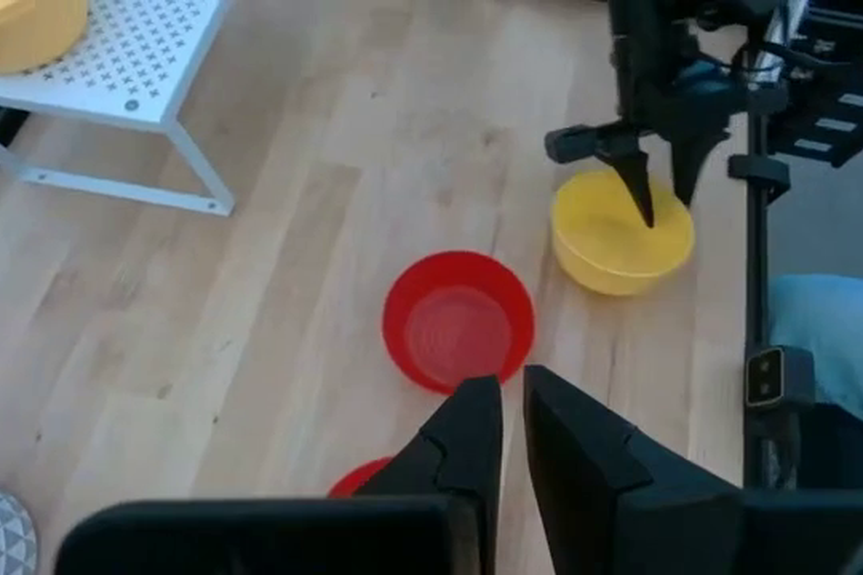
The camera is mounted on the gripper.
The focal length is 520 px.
the yellow mini bowl at (x=616, y=254) side relative to gripper (left/right) = Right.
the red bowl at (x=459, y=320) lateral displacement from the jaws = 1.0 cm to the left.
the yellow mini bowl at (x=616, y=254) depth value = 45.7 cm.
fingers to the red bowl at (x=459, y=320) forward along the gripper's pointing direction = 31.3 cm.
